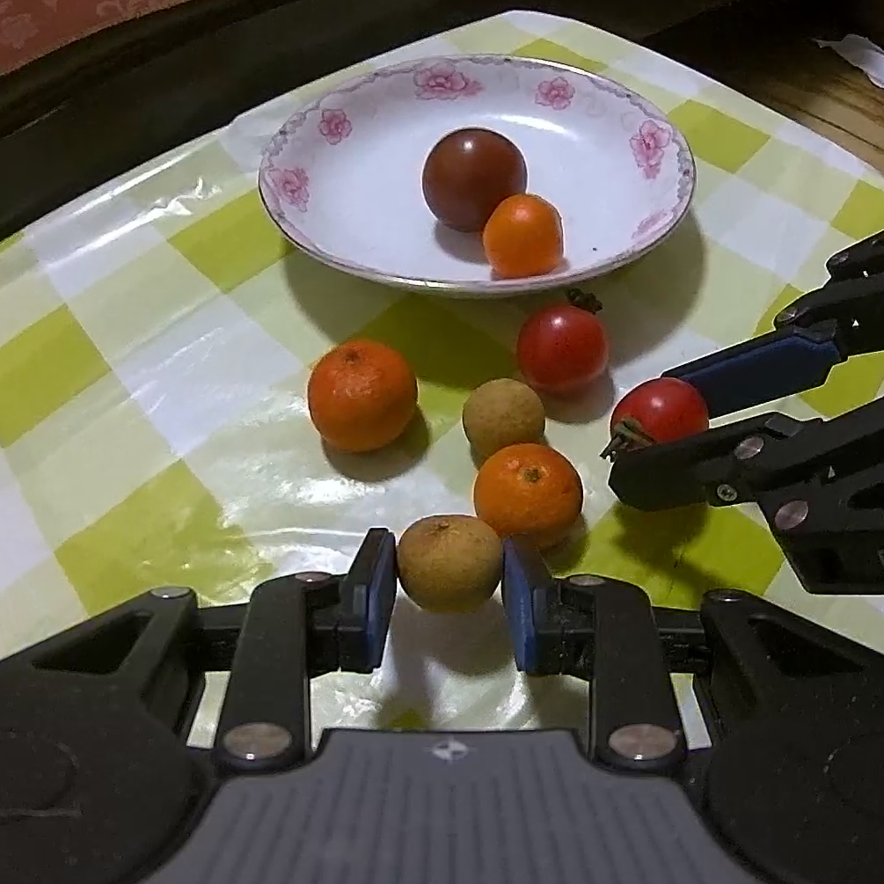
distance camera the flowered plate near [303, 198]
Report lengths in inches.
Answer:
10.3 in
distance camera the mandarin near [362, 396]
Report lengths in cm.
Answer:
19.0 cm
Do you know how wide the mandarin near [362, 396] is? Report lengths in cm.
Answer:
3.4 cm
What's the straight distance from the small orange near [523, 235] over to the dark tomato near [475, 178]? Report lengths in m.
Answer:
0.033 m
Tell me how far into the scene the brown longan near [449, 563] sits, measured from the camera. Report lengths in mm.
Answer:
142 mm
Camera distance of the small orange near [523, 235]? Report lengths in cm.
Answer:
22.4 cm
